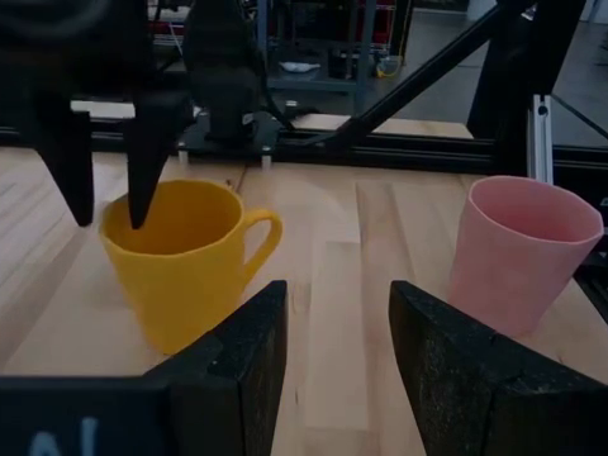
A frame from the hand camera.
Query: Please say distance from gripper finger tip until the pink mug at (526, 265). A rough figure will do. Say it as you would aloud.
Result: Twenty-one centimetres.
